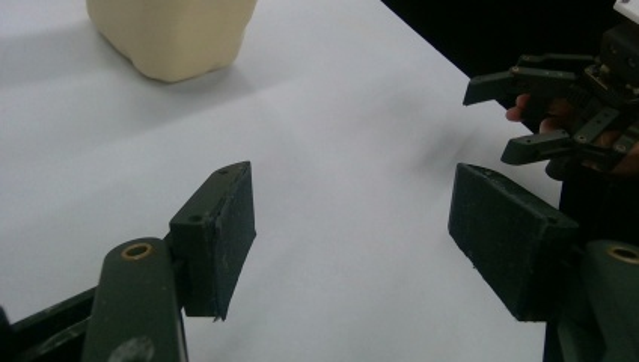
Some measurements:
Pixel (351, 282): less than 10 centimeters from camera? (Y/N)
N.
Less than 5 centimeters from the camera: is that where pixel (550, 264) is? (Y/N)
N.
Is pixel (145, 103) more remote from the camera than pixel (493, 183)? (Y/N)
Y.
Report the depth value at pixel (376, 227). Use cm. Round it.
24 centimeters.
